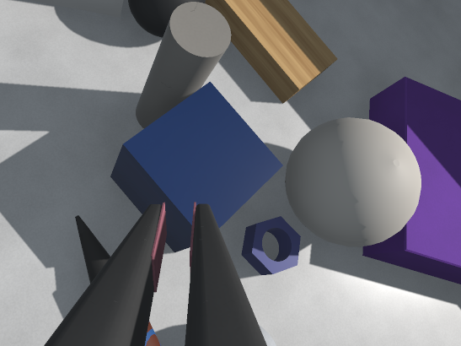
Q1. Where do I need to move, side to side and up and down, to be pointing at the block @ (265, 25)?
A1. Right by 4.1 cm and up by 3.7 cm

Q2. Estimate the left/right move needed to align the gripper with the box @ (445, 182).
A2. Right by 14.2 cm

Q3. by how far is the nut @ (284, 243) above or below the gripper axis in the wrist cam image
A3. Down by 6.6 cm

Q4. Does the ray from the fingers go within 2 cm of the cylinder? (Y/N)
A4. N

